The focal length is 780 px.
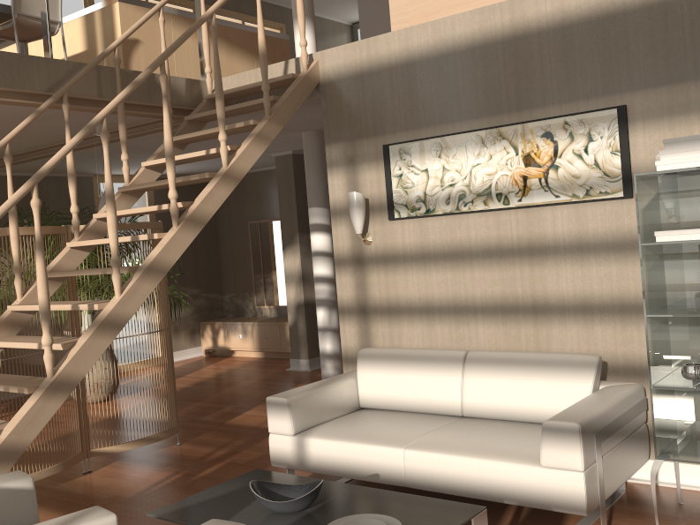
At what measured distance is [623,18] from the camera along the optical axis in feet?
13.6

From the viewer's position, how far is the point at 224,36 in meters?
7.54

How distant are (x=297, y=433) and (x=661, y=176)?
89.5 inches

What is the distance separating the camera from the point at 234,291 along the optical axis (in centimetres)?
1063

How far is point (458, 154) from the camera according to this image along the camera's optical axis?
474 cm

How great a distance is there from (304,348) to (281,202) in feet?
5.32

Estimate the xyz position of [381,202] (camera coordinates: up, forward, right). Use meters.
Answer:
(0.39, 5.11, 0.21)

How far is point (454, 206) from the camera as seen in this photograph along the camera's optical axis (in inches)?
188

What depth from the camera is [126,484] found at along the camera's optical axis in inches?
190

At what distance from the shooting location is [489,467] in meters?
3.54

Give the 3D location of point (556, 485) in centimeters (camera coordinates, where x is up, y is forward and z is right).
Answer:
(-94, 336, 87)

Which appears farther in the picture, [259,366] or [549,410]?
[259,366]

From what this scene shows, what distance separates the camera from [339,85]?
17.2 feet

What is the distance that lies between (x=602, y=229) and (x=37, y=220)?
2.90 m

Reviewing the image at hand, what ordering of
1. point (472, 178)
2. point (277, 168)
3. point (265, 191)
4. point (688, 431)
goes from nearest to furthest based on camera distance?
point (688, 431), point (472, 178), point (277, 168), point (265, 191)

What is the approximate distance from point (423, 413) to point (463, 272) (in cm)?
91

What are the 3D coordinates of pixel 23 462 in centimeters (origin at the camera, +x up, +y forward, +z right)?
(-143, 552, -233)

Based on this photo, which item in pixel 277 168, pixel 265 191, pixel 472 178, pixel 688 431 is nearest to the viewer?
pixel 688 431

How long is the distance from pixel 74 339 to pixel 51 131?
296 cm

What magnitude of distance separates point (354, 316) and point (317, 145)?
2265 millimetres

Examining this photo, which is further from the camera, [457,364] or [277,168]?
[277,168]

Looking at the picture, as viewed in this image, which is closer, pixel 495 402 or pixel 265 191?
pixel 495 402

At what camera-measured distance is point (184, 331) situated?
10187 mm
